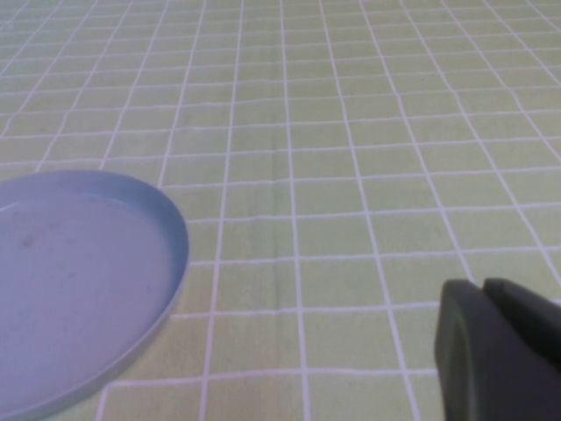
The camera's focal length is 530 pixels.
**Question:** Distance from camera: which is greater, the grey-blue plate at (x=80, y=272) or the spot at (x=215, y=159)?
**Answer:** My answer is the spot at (x=215, y=159).

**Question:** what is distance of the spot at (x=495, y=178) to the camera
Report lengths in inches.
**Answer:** I'd say 14.6 inches.

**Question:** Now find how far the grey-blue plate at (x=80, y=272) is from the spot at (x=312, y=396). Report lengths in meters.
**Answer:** The distance is about 0.154 meters.

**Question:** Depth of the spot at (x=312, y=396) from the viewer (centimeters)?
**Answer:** Roughly 25.0 centimeters.

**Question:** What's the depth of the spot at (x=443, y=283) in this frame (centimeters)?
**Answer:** Roughly 30.1 centimeters from the viewpoint.

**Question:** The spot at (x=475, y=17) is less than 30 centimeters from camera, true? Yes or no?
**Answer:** no

